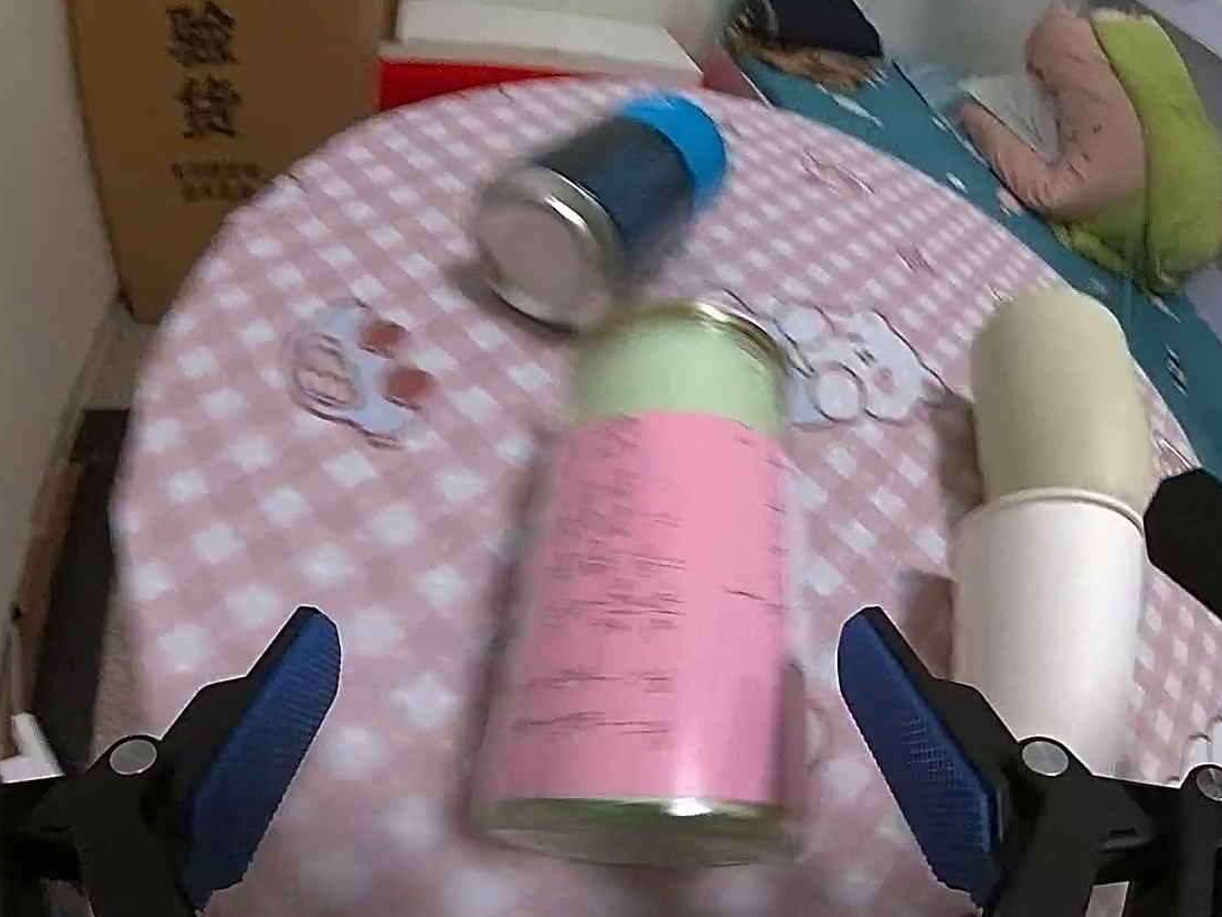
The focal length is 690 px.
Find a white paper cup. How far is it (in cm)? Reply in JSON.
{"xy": [1051, 566], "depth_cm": 15.9}
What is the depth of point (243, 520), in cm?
18.0
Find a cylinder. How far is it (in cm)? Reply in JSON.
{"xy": [646, 713], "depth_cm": 10.9}
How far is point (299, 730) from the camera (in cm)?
9.2
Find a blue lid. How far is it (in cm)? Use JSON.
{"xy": [672, 116], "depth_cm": 25.9}
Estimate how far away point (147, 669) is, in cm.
14.5
